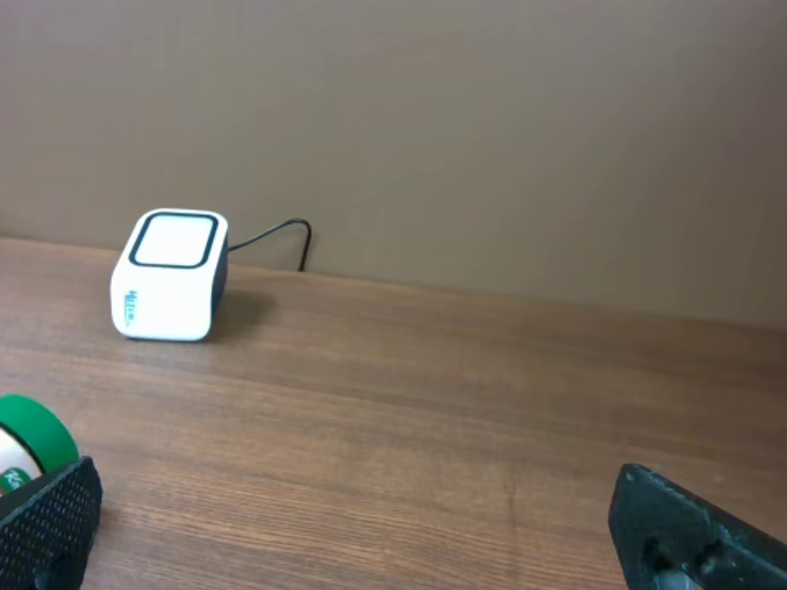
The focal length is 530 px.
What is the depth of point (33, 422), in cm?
28.6
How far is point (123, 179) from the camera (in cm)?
62.7
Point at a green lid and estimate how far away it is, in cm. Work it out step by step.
Pixel: (17, 412)
Edge pixels: (20, 442), (45, 407)
Apparent span = sqrt((45 - 20)^2 + (442 - 407)^2) = 43 px
Physical span ≈ 2.2 cm
Depth = focal length * physical span / apparent span = 530 * 2.2 / 43 = 27.1 cm
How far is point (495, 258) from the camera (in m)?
0.611
